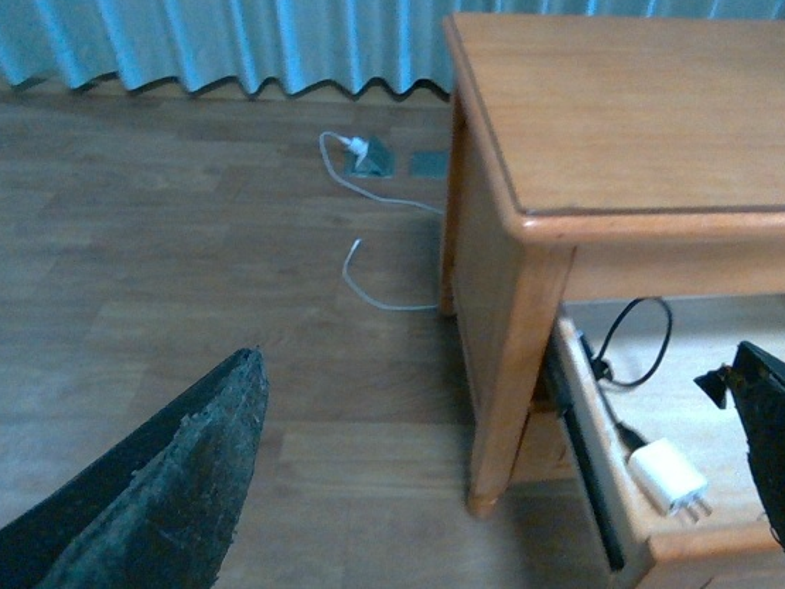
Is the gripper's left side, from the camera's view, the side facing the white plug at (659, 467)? No.
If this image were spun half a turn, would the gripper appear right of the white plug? Yes.
